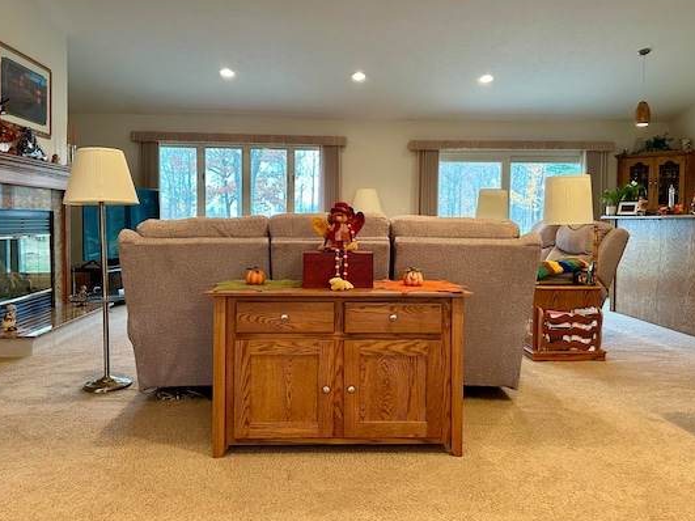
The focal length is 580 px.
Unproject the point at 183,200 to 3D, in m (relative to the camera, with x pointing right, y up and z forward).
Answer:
(-2.30, 0.84, 8.09)

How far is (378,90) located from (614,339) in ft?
13.4

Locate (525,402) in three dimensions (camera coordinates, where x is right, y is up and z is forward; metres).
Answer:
(0.96, -0.77, 3.17)

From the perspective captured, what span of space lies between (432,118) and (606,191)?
2.54 m

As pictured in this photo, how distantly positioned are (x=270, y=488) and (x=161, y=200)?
656cm

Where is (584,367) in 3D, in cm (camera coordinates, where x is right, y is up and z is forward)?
(160, -72, 395)

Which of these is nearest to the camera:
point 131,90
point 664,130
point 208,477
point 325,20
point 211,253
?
point 208,477

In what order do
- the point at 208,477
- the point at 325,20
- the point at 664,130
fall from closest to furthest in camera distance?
1. the point at 208,477
2. the point at 325,20
3. the point at 664,130

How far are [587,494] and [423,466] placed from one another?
601 mm

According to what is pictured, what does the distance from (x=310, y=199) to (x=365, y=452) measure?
6.04 metres

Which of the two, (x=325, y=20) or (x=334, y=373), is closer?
(x=334, y=373)

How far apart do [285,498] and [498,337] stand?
5.11 feet

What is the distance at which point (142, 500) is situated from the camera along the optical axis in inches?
80.4

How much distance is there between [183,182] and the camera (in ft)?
26.5

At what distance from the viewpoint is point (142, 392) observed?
3300 millimetres

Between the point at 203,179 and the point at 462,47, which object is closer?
the point at 462,47

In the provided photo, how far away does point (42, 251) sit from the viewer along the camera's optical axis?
16.8 ft

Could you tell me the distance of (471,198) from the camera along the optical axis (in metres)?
8.40

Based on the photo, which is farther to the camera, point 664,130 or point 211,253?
point 664,130

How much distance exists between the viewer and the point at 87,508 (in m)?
1.99

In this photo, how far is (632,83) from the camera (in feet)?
23.1

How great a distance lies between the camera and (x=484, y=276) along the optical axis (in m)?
3.08

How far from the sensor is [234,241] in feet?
9.87
